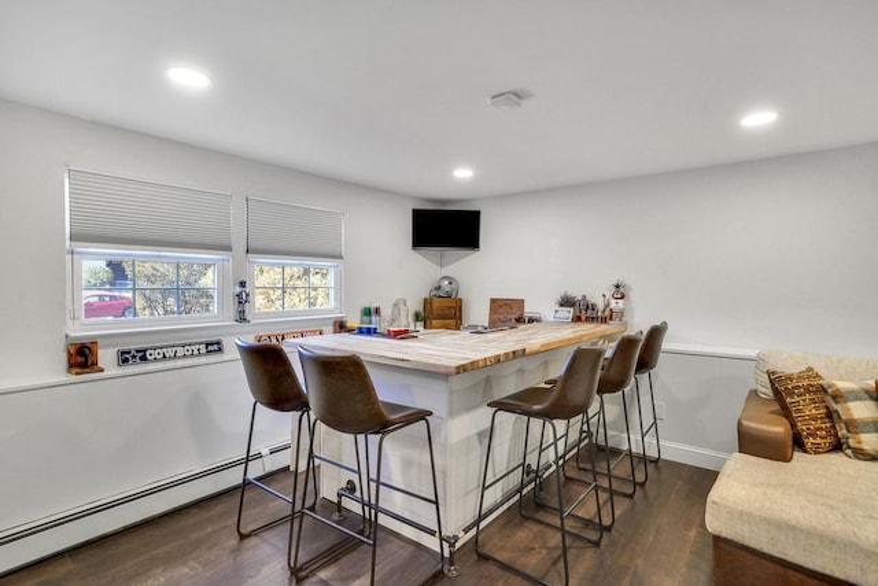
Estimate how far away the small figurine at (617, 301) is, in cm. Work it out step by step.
Endpoints: (619, 280), (616, 322)
Real size ≈ 37.1 cm
Size in the image = √((619 − 616)² + (322 − 280)²) = 42 px
Focal length ≈ 430 px
Depth = focal length × real size ÷ size in the image = 430 × 37.1 ÷ 42 = 379.8 cm
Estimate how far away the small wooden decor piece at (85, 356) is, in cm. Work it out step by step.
Endpoints: (66, 369), (104, 369)
Real size ≈ 21.0 cm
Size in the image = 104 − 66 = 38 px
Depth = focal length × real size ÷ size in the image = 430 × 21.0 ÷ 38 = 237.6 cm
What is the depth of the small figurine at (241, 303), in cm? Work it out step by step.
Endpoints: (242, 279), (242, 323)
Real size ≈ 32.1 cm
Size in the image = 323 − 279 = 44 px
Depth = focal length × real size ÷ size in the image = 430 × 32.1 ÷ 44 = 313.7 cm
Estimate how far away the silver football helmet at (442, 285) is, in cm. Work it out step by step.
Endpoints: (429, 289), (459, 289)
Real size ≈ 33.3 cm
Size in the image = 459 − 429 = 30 px
Depth = focal length × real size ÷ size in the image = 430 × 33.3 ÷ 30 = 477.3 cm
